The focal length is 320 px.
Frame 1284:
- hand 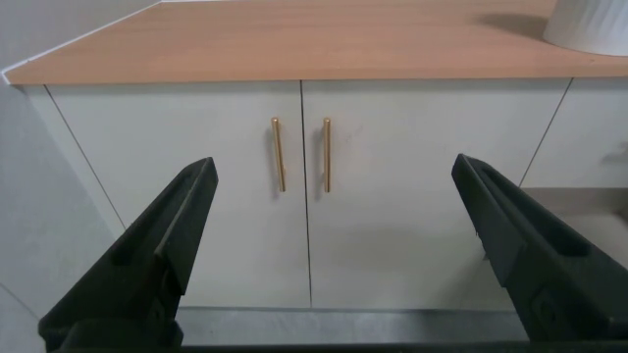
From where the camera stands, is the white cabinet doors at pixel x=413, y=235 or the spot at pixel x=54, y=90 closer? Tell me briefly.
the spot at pixel x=54, y=90
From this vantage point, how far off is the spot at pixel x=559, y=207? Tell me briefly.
Maybe 653 mm.
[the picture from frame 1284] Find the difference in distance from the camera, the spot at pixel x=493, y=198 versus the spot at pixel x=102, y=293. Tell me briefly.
That's about 33 mm.
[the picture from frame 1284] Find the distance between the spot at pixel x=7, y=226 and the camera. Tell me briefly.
Estimated at 471 mm.
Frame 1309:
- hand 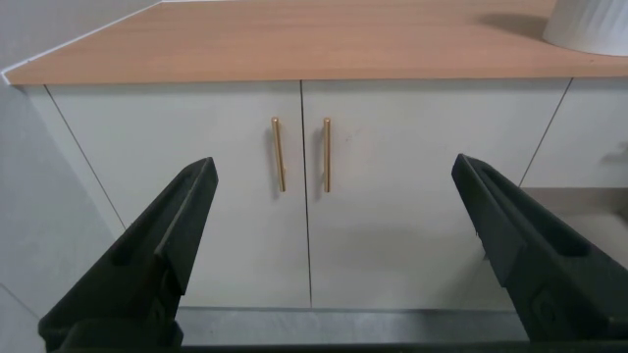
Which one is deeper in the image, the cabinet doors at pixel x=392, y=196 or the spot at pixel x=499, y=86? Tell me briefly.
The cabinet doors at pixel x=392, y=196 sit farther back.
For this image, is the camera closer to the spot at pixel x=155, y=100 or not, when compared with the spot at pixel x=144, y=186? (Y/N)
Y.
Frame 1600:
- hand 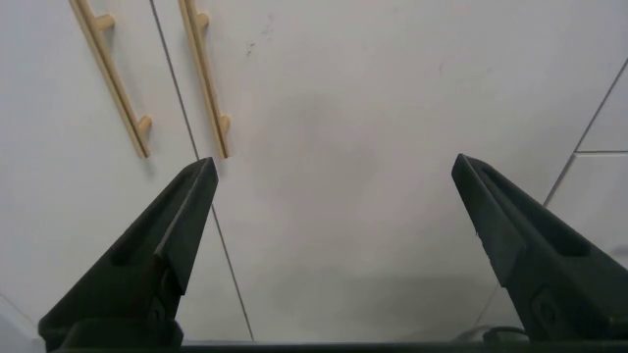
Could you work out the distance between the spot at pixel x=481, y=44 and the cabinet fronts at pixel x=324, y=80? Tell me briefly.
Just about 131 mm.
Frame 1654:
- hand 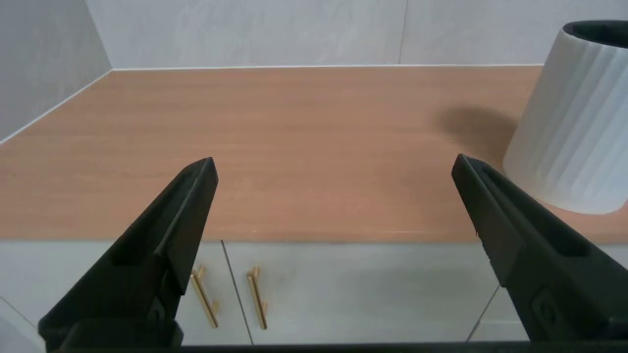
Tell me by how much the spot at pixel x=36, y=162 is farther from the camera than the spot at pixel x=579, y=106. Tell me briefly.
Around 161 mm, I think.
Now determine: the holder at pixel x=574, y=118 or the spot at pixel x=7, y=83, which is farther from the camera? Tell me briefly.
I'd go with the spot at pixel x=7, y=83.
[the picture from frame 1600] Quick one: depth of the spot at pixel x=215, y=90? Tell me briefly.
The camera is 284 mm from the spot at pixel x=215, y=90.
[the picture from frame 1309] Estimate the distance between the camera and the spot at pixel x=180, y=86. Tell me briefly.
Around 484 mm.
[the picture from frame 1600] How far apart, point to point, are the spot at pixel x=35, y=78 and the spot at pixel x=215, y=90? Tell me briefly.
About 158 mm.
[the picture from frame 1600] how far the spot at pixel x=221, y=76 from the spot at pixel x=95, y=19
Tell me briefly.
Looks like 101 mm.
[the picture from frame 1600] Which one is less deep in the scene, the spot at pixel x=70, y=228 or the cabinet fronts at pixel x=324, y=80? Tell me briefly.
Going with the cabinet fronts at pixel x=324, y=80.
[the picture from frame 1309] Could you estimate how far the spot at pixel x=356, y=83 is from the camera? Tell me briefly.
The camera is 483 mm from the spot at pixel x=356, y=83.
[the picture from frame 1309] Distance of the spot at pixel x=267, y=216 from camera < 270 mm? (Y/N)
N.
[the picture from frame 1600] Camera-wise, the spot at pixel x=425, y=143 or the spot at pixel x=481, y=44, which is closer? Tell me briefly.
It's the spot at pixel x=481, y=44.
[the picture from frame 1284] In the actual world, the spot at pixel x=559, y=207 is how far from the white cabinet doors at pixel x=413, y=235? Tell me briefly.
Just about 304 mm.
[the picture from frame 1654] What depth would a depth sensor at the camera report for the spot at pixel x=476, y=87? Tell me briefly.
741 mm or so.
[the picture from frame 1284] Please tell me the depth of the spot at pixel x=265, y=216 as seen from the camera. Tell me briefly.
The camera is 671 mm from the spot at pixel x=265, y=216.
